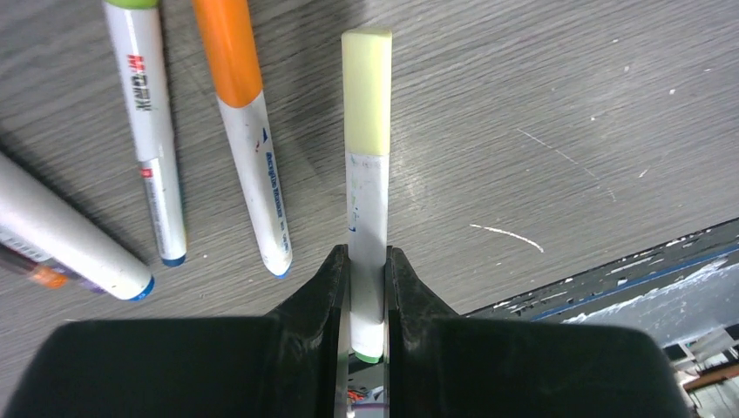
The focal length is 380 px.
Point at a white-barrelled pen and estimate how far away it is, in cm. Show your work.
Position in the image: (366, 200)
Edges: (347, 195), (388, 195)
Size in the image = 388 - 347 = 41 px
Physical size: about 1.2 cm
Distance from the camera = focal length * physical size / size in the image = 380 * 1.2 / 41 = 11.1 cm
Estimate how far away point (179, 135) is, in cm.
11.5
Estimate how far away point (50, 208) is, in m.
0.111
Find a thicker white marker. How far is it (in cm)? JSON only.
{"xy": [61, 235], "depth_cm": 11.6}
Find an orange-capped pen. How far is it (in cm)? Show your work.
Position in the image: (248, 139)
Edges: (229, 140), (270, 131)
Size in the image = sqrt((270 - 229)^2 + (140 - 131)^2) = 42 px
Physical size: about 1.2 cm
Distance from the camera = focal length * physical size / size in the image = 380 * 1.2 / 42 = 10.9 cm
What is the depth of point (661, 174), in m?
0.206
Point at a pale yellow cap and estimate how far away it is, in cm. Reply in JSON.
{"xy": [367, 87], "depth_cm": 9.2}
